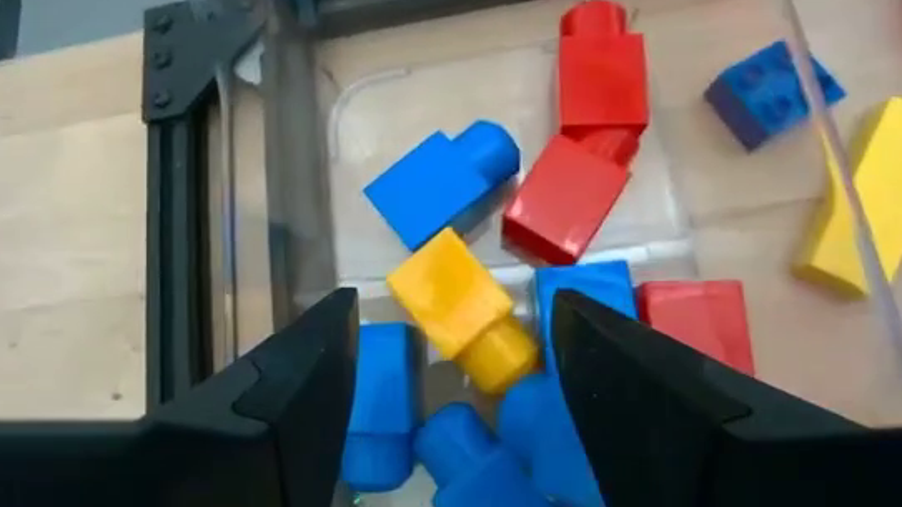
1. To pass between the long yellow block near (892,143) and the yellow brick near (445,288) without going around either, which side of the yellow brick near (445,288) should the fingers skim past, left or right?
right
2. With pixel x growing to the right, is the x of the small blue square block near (756,98) minus the x of the red block near (556,213) negative or positive?
positive
3. To crop this photo so the small blue square block near (756,98) stays in but the yellow brick near (445,288) is cut off, which side should I trim from, right or left?
left
4. If a robot sorting these two by position mixed up its rule and ordered them right-to-left instead of left-to-right, which comes first, the red block near (556,213) or the long yellow block near (892,143)?
the long yellow block
